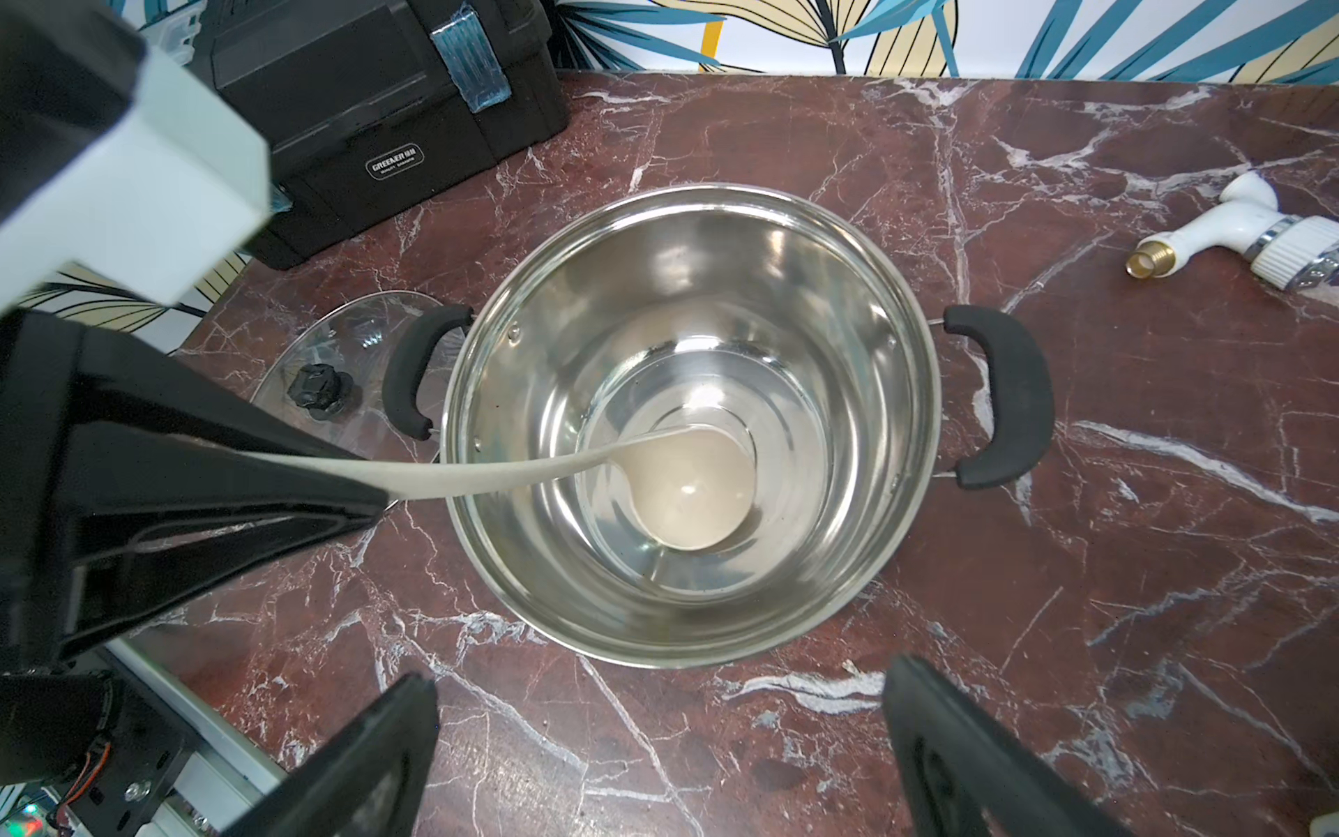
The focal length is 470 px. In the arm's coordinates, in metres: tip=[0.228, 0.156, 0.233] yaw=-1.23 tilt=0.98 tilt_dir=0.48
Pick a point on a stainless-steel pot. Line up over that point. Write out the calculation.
Stainless-steel pot: pixel (718, 306)
Going straight down, the gripper lands at: (734, 688)
Gap right in the image: about 0.010 m (measured in the arm's xy plane; from this camera angle, the point appears left of the landing spot)
Gap up in the image: about 0.225 m
Image right, in the arm's axes = (cos(yaw), sin(yaw)) = (cos(-1.23), sin(-1.23)) = (0.334, -0.942)
Image up, in the arm's axes = (-sin(yaw), cos(yaw)) = (0.942, 0.334)
Move = gap right * image right + gap up * image up = 0.010 * (0.334, -0.942) + 0.225 * (0.942, 0.334) = (0.215, 0.066) m
Target = tip + move = (0.228, 0.156) + (0.215, 0.066) = (0.443, 0.222) m
Distance to move = sqrt(0.215^2 + 0.066^2) = 0.225 m
Lined up before the move (within 0.02 m)? 0.225 >= 0.02, so no
